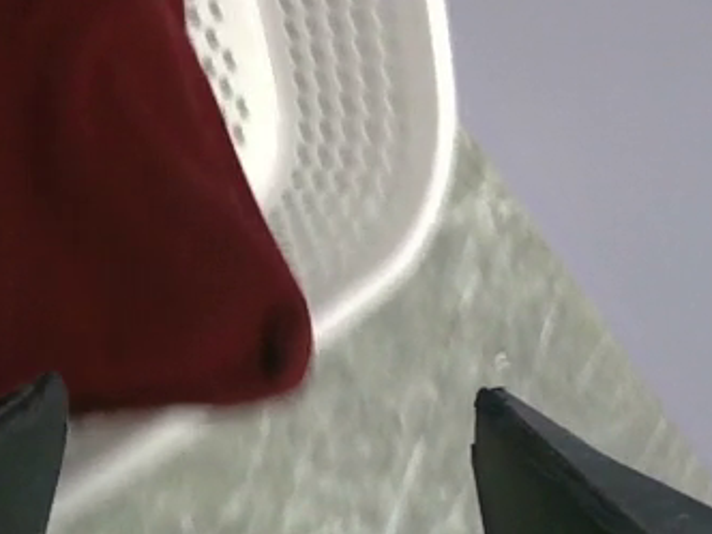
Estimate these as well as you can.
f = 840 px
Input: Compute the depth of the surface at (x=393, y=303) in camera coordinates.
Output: 47.0 centimeters.
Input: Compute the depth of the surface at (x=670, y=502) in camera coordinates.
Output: 9.4 centimeters.
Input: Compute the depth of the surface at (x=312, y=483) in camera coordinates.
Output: 43.6 centimeters.
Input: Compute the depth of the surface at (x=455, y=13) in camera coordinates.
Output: 44.1 centimeters.
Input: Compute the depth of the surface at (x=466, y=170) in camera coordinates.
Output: 51.0 centimeters.
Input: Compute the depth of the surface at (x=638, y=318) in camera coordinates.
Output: 64.1 centimeters.
